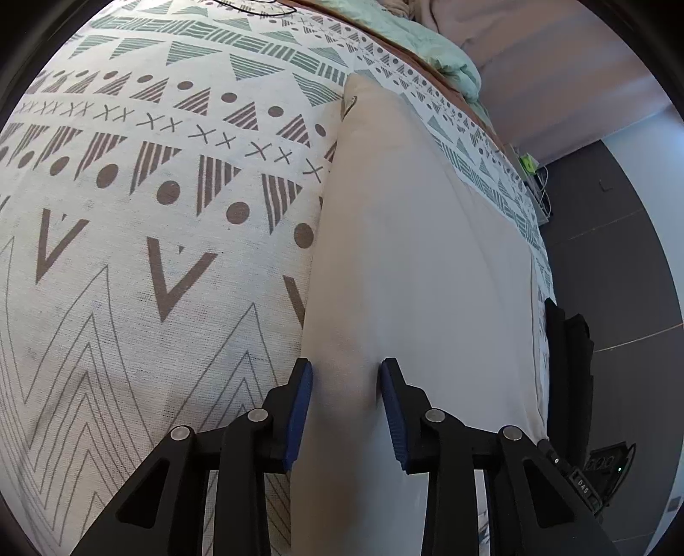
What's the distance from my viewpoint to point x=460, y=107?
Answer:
Depth: 23.6 in.
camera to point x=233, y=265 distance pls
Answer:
It's roughly 5.3 in from the lens.
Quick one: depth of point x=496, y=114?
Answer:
Point x=496, y=114 sits about 42.0 in away.
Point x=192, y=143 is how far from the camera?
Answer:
5.2 in or so.
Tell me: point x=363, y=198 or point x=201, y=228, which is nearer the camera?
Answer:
Point x=201, y=228, by the look of it.
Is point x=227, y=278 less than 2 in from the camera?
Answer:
no
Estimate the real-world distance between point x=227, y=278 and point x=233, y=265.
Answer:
0.3 in
